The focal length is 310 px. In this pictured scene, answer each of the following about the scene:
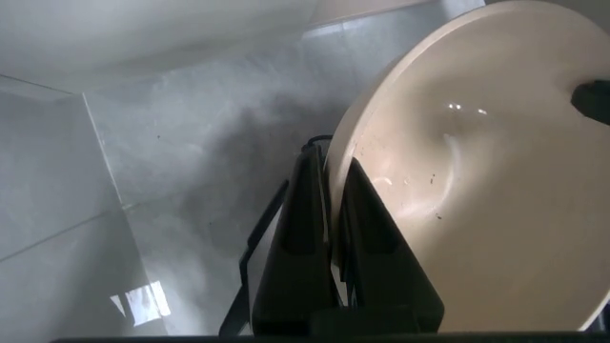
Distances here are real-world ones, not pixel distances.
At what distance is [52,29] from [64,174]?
324mm

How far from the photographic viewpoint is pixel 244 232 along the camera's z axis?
694 mm

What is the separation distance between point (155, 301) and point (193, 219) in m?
0.204

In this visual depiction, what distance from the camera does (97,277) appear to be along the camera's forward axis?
53.1 centimetres

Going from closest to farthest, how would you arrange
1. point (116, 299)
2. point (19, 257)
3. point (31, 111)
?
point (19, 257), point (31, 111), point (116, 299)

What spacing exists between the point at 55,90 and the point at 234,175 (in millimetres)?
337

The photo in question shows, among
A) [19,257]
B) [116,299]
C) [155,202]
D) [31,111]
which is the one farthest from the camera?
[155,202]

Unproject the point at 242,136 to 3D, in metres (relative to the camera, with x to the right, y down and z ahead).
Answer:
(-0.123, -0.084, 0.666)

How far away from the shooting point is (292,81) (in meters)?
0.667

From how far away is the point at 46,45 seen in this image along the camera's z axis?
0.295 metres

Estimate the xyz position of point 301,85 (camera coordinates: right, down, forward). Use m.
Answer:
(0.003, -0.197, 0.672)

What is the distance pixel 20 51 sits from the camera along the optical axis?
0.293m

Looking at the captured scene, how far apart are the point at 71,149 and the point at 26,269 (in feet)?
0.737

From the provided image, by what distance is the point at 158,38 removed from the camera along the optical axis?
35.1 centimetres

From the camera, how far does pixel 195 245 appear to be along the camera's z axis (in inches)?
26.76

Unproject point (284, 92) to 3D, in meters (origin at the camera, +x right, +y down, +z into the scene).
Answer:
(-0.033, -0.179, 0.668)

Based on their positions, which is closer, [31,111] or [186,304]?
[31,111]

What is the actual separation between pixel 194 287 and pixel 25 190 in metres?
0.381

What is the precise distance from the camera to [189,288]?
2.276 ft

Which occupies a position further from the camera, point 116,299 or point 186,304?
point 186,304

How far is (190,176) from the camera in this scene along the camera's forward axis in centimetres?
65.9

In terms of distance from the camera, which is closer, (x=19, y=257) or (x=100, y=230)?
(x=19, y=257)
